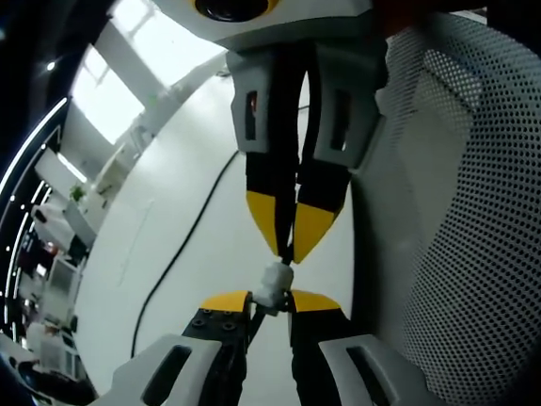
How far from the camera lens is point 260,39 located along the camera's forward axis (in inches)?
2.61

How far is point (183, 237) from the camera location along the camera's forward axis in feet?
1.236

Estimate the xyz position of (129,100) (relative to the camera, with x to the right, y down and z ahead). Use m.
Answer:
(-2.319, -1.685, 2.342)

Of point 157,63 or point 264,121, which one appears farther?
point 157,63

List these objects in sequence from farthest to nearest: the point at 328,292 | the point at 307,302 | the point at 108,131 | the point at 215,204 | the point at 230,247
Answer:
the point at 108,131 → the point at 215,204 → the point at 230,247 → the point at 328,292 → the point at 307,302

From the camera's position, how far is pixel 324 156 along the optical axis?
0.261 ft

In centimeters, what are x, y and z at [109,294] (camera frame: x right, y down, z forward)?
(-49.1, 28.2, 41.2)

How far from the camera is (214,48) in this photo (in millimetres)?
1808

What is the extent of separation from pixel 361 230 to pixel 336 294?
0.287 ft

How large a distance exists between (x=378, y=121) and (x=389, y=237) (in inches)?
7.00

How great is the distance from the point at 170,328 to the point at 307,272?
25.6 centimetres

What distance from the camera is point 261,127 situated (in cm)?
9.2

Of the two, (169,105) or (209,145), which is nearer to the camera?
(209,145)

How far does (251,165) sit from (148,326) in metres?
0.396

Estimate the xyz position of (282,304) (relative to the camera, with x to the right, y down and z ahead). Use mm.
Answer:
(6, 53, 95)

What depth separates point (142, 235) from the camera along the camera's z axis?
478 millimetres

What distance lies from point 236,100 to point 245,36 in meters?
0.037

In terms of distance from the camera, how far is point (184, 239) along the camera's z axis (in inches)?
14.65

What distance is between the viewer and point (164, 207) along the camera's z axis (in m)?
0.493

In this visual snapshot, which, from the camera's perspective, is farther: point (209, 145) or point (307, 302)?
point (209, 145)

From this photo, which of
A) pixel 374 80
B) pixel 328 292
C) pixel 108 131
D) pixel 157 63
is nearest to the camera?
pixel 374 80

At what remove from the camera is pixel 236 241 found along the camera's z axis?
1.010ft

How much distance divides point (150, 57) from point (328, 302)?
3.143 meters
